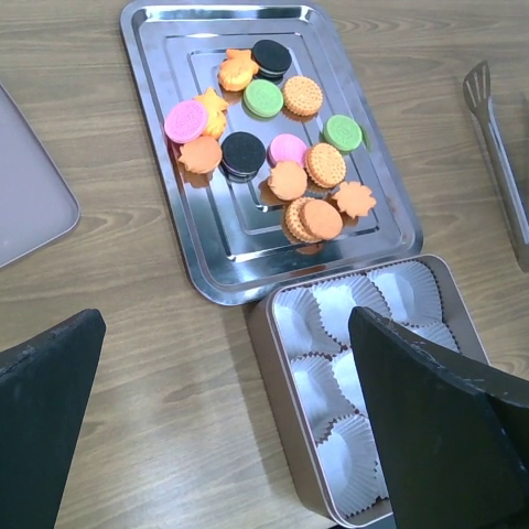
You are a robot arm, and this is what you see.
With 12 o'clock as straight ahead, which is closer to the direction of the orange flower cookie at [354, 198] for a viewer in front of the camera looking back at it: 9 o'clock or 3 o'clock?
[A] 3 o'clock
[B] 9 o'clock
[B]
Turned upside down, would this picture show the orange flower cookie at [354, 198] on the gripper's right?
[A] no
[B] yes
[A]
